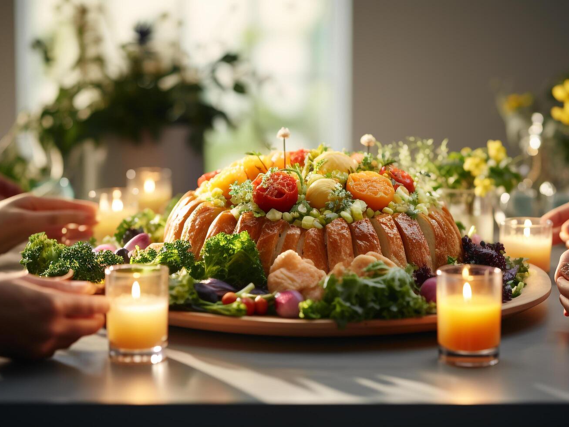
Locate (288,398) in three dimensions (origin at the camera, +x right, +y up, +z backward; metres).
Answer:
(0.01, -0.40, -1.45)

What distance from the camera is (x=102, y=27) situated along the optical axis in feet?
27.6

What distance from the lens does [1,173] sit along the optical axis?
18.5ft

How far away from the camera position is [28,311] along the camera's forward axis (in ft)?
5.27

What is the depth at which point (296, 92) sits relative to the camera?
8681mm

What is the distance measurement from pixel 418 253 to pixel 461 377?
0.74 metres

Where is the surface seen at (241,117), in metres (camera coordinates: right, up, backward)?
(-0.52, 1.17, -8.30)

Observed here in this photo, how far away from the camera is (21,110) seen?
8287 millimetres

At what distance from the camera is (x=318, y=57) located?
342 inches

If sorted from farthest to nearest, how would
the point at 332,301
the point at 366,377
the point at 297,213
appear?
1. the point at 297,213
2. the point at 332,301
3. the point at 366,377

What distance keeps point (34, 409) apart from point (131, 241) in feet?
4.10

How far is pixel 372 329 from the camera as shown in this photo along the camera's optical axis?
1.83 metres

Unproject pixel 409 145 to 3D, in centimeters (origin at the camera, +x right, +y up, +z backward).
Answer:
(145, 79, -781)

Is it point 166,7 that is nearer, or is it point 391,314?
point 391,314

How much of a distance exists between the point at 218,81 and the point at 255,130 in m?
2.75

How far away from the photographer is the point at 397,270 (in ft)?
6.27

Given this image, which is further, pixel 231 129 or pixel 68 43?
pixel 68 43

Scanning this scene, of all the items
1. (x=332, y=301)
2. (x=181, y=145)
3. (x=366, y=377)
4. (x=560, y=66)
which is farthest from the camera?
(x=560, y=66)

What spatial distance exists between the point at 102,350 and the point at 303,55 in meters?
7.27

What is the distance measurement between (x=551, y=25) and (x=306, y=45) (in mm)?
2985

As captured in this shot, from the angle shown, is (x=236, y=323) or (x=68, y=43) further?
(x=68, y=43)

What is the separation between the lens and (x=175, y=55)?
6064mm

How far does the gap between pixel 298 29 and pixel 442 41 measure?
1821mm
